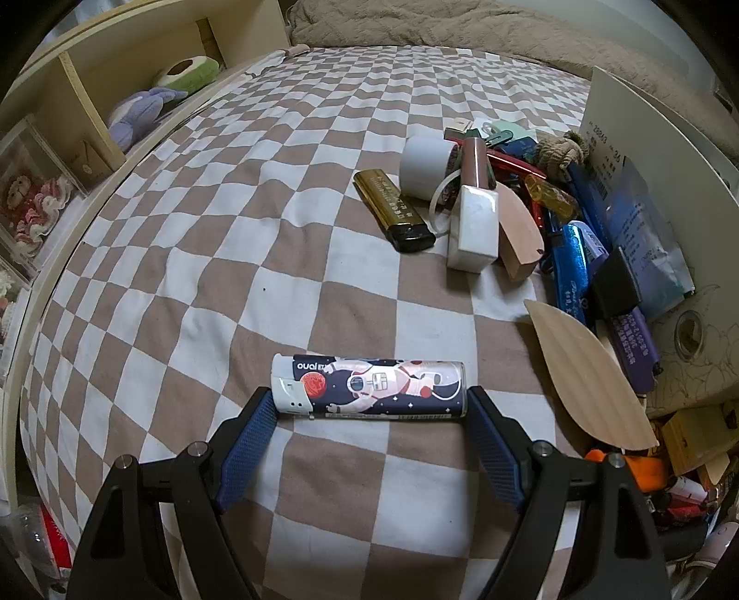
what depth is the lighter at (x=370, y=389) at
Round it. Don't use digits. Eleven centimetres.
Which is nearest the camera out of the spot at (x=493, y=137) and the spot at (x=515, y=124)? The spot at (x=493, y=137).
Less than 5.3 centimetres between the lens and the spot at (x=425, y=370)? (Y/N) N.
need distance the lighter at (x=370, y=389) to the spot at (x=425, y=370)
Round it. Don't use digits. Two centimetres.
